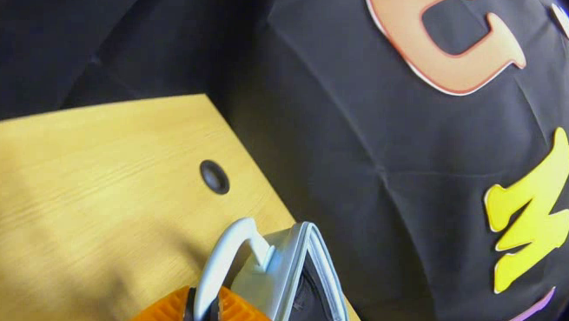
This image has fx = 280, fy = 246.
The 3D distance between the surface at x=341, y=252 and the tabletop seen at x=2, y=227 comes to 0.531 meters.
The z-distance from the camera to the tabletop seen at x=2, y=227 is 0.100 meters.
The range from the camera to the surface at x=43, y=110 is 0.430 meters.
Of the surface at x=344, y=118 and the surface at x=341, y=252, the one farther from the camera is the surface at x=341, y=252.
